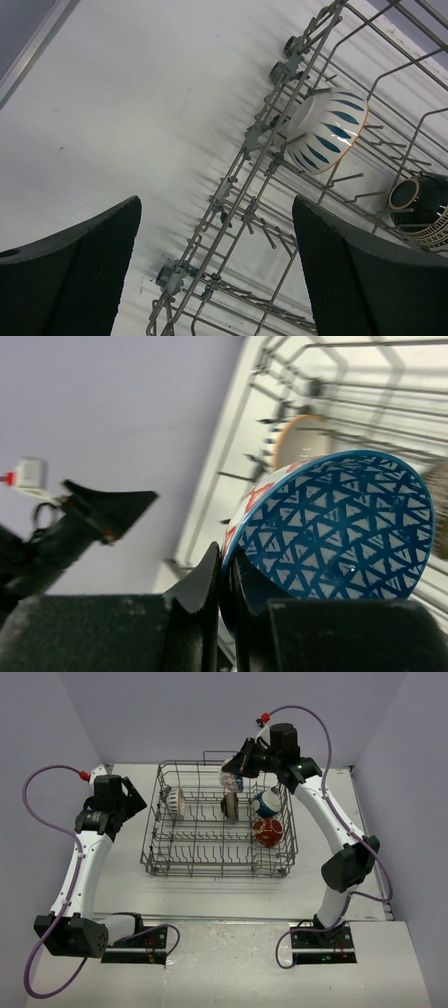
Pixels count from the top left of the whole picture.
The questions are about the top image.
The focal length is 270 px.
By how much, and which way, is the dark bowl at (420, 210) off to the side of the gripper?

10.6 inches to the right or so.

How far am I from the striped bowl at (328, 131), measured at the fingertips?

roughly 7.6 inches

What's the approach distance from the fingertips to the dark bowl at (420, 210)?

I'd say 4.8 inches.

